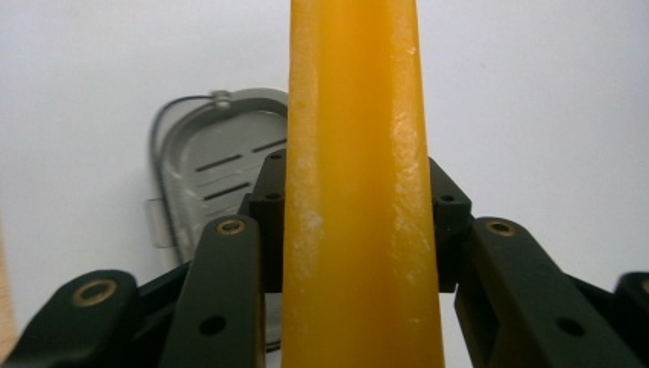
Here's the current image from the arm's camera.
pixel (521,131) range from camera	28 centimetres.
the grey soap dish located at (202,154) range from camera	18 centimetres.
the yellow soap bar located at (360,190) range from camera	7 centimetres.
